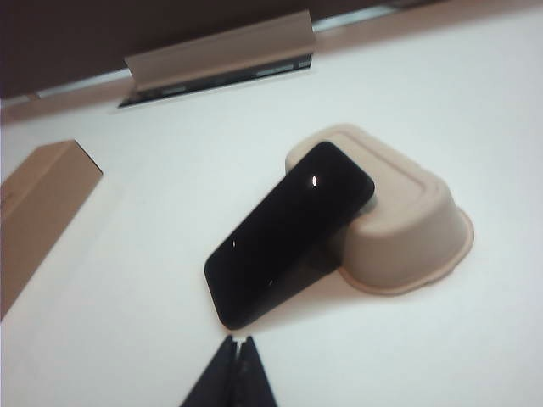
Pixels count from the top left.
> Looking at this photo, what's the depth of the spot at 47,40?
The depth at the spot at 47,40 is 30.5 in.
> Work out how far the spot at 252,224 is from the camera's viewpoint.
The estimated depth of the spot at 252,224 from the camera is 13.2 in.
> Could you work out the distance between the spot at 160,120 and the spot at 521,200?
Going straight from the spot at 160,120 to the spot at 521,200 covers 20.4 in.
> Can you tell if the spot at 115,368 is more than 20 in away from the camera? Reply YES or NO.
NO
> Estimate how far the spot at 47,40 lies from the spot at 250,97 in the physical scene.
The distance from the spot at 250,97 to the spot at 47,40 is 19.1 in.
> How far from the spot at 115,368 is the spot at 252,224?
A straight line from the spot at 252,224 to the spot at 115,368 would be 6.4 in long.
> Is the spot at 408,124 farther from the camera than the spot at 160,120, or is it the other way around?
Ranking the spot at 408,124 and the spot at 160,120 by depth, the farther comes out as the spot at 160,120.
